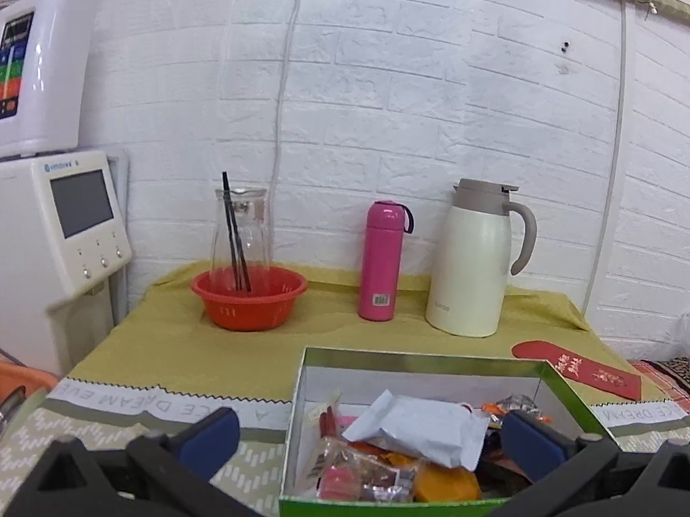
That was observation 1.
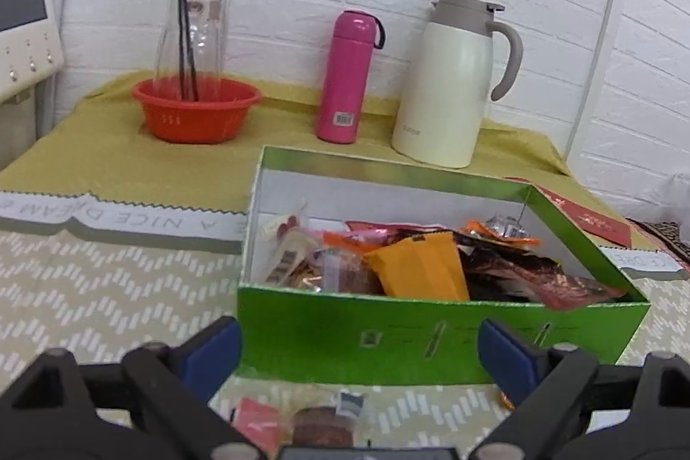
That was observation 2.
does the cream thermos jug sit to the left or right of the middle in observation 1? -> right
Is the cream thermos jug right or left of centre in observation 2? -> right
